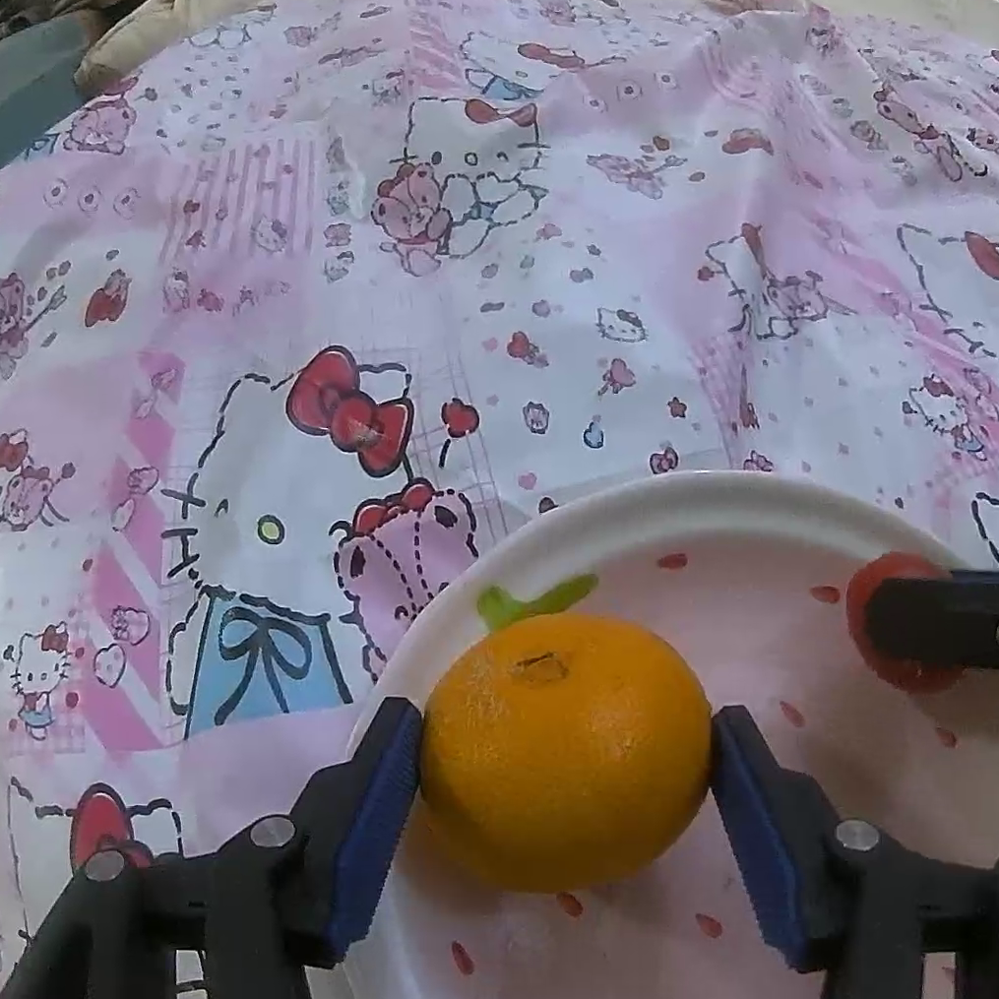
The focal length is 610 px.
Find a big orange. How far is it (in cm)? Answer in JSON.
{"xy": [564, 781], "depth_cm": 9.5}
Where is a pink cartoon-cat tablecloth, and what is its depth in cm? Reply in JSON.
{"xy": [559, 275], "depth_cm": 20.4}
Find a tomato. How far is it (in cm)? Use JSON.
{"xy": [905, 677], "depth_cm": 12.8}
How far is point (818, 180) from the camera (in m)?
0.261
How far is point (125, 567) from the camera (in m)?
0.159
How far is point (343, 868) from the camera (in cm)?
7.1
